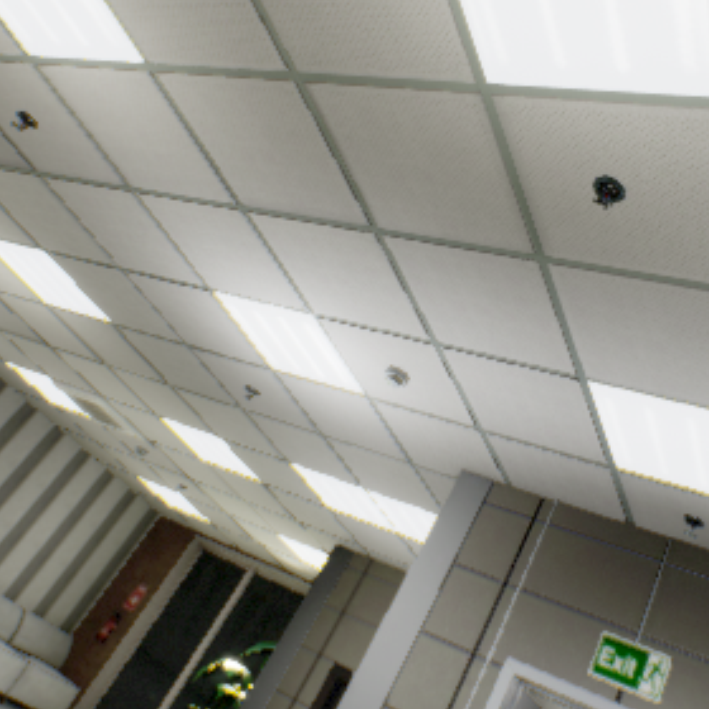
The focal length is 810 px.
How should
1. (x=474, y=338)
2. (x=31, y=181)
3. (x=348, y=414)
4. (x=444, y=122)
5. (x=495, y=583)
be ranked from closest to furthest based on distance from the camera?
(x=444, y=122), (x=474, y=338), (x=495, y=583), (x=31, y=181), (x=348, y=414)

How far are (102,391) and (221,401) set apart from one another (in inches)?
106

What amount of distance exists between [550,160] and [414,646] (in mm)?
3924

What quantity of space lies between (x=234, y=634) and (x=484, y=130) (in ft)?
40.6

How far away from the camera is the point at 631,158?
292 cm

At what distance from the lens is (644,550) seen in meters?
5.60

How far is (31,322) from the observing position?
971 cm

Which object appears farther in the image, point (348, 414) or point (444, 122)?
point (348, 414)

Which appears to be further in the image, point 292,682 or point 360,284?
point 292,682

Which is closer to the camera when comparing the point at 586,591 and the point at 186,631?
the point at 586,591

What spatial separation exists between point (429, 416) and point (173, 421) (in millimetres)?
4766

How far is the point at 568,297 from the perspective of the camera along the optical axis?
391cm

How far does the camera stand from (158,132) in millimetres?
4794

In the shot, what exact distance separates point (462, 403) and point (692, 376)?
197 centimetres

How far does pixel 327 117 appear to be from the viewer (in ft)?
12.5

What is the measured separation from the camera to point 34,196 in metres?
6.61

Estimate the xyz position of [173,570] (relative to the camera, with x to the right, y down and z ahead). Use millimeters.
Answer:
(-2809, 3470, 15284)

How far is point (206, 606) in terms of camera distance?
583 inches

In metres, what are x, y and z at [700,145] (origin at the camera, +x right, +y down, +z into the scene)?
(1.25, -0.75, 2.69)

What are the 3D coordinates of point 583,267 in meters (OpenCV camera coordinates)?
(1.08, -0.41, 3.67)

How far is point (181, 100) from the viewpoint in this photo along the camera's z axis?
172 inches

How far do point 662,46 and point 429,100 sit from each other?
1.11 m

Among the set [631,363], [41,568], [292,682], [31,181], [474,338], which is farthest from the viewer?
[41,568]
